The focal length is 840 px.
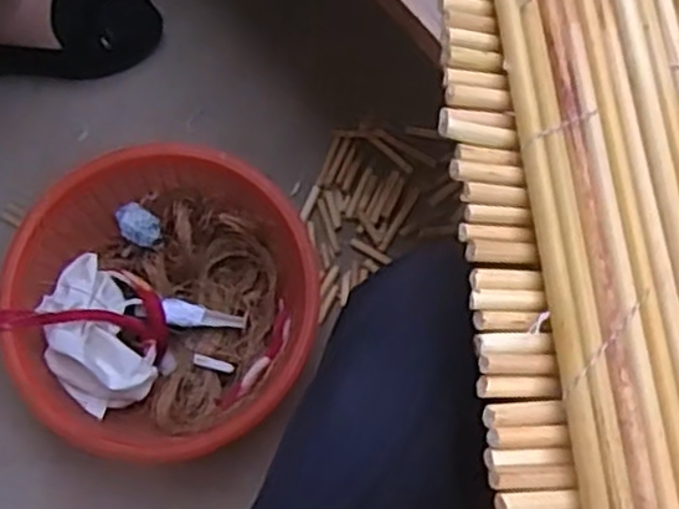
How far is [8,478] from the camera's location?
2.497 feet

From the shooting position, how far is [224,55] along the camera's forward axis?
0.87m

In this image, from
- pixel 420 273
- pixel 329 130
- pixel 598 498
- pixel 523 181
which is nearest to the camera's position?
pixel 598 498

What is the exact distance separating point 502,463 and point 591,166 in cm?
12.0

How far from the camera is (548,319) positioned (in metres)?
0.31

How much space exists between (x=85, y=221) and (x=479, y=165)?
0.51 metres

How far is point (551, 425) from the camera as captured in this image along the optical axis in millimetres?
303

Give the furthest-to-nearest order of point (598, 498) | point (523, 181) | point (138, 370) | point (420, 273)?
1. point (138, 370)
2. point (420, 273)
3. point (523, 181)
4. point (598, 498)

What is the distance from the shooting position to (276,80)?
85.5 cm

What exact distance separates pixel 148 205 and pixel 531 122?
20.09 inches

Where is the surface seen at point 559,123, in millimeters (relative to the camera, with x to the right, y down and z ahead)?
(86, -52, 332)

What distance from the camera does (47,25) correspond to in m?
0.83

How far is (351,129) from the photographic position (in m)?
0.82

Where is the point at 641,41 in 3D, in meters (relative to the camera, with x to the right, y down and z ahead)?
(0.129, -0.091, 0.362)

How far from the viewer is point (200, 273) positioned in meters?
0.76

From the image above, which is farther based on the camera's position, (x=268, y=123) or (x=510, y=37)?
(x=268, y=123)

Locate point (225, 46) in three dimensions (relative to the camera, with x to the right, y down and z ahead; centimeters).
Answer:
(-12.0, -21.8, 87.2)

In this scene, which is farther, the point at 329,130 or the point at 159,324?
the point at 329,130

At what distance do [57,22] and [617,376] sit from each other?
705mm

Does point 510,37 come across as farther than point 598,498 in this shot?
Yes

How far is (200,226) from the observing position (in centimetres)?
74.7

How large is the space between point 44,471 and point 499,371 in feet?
1.92

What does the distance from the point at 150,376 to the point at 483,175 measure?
0.47m
